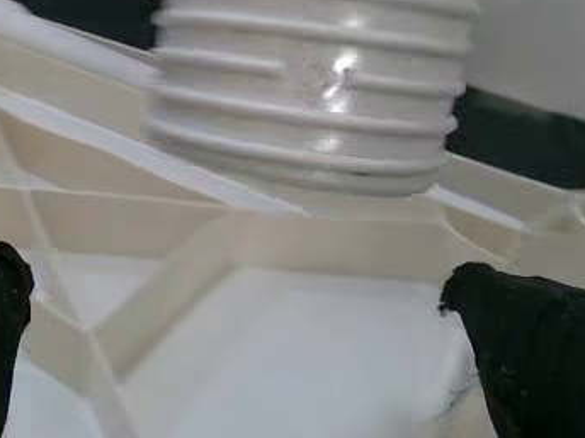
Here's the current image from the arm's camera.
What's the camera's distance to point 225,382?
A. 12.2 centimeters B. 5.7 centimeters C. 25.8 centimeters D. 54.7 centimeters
C
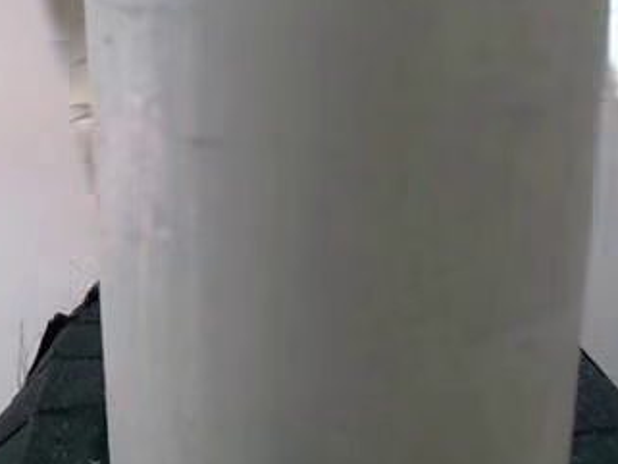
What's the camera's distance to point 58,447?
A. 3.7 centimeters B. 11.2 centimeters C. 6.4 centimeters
C
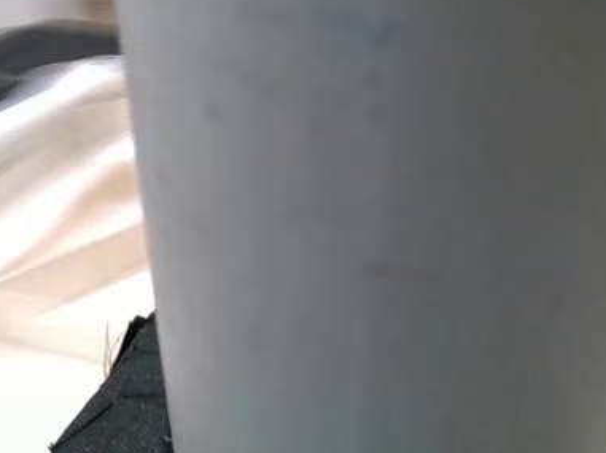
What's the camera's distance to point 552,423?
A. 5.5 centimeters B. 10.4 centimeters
A
